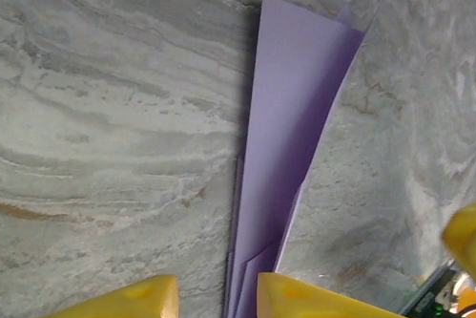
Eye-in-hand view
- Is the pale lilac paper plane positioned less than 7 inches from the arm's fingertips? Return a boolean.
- True
